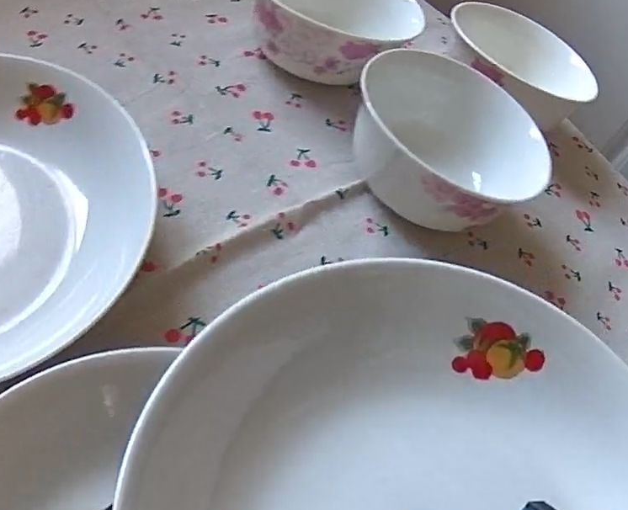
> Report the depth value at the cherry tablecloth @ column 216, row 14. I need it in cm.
The depth is 40.0cm.
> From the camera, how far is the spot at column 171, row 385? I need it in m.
It's about 0.137m away.
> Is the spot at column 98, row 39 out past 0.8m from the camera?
No
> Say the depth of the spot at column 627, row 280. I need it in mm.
Around 363mm.
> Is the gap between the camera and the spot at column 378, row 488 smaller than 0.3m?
Yes
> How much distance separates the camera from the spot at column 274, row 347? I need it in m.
It's 0.160m away.
